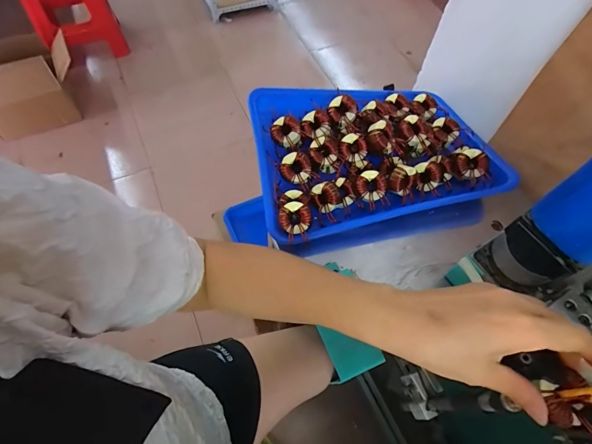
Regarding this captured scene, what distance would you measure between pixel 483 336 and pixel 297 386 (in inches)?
17.29

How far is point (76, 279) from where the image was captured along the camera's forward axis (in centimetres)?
21.2

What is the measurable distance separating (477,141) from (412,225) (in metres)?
0.154

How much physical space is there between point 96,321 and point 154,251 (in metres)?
0.063

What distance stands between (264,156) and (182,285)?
227mm

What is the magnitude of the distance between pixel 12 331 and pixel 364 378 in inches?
43.33

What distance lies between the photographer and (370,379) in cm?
111.4

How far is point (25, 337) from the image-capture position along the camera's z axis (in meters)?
0.195

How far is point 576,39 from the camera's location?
14.37 inches

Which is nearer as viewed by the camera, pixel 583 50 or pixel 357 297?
pixel 357 297

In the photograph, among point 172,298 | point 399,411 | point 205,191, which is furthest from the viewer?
point 205,191

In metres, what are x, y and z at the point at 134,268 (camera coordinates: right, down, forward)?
(-0.121, 0.035, 0.255)

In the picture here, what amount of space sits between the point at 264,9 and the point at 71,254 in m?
2.626

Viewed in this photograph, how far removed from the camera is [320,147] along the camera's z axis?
1.512ft

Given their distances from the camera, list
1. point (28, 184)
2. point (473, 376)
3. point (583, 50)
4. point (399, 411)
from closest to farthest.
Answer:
1. point (28, 184)
2. point (473, 376)
3. point (583, 50)
4. point (399, 411)

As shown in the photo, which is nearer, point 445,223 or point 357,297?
point 357,297

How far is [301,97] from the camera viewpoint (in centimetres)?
53.0

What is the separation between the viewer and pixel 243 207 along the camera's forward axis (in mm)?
852

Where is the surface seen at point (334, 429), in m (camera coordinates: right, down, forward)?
(0.124, 0.659, 1.079)

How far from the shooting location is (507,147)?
19.74 inches

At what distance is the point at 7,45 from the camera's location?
1.469 meters

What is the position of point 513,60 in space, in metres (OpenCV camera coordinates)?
(0.383, -0.285, 0.598)

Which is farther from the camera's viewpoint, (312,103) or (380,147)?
(312,103)
